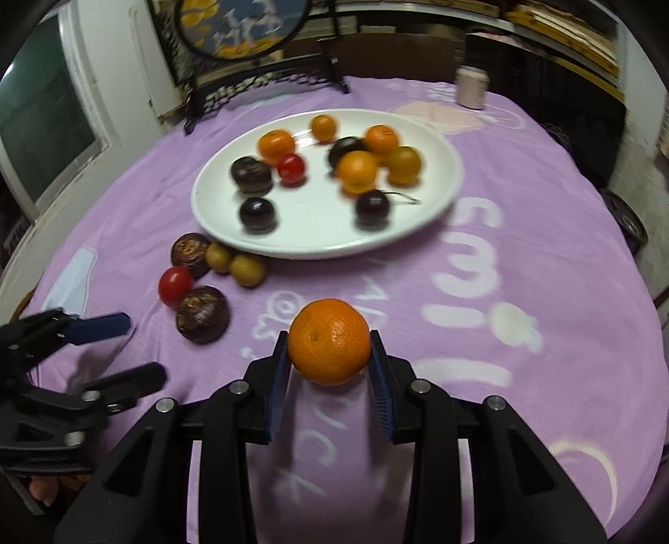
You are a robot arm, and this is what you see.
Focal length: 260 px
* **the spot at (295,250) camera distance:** 14.9 centimeters.
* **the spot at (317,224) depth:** 20.2 centimeters.
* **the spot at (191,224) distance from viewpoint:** 23.4 centimeters.
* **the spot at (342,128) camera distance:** 29.6 centimeters.
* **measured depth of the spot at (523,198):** 20.3 centimeters.
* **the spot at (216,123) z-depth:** 42.1 centimeters.
